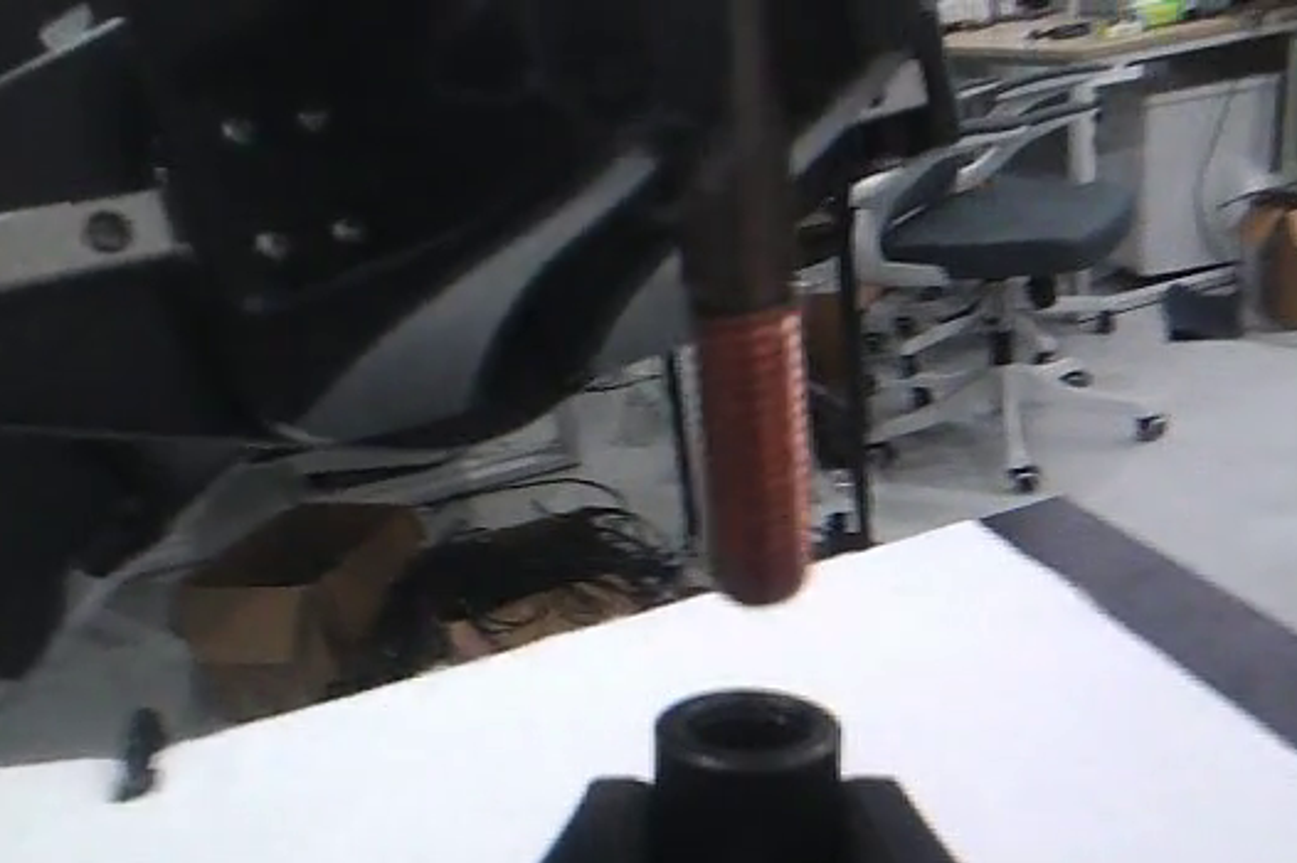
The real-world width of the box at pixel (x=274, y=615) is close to 430 millimeters.
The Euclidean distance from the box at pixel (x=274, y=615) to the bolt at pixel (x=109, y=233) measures 1927 millimeters.
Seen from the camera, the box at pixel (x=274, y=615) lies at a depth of 1934 millimeters.
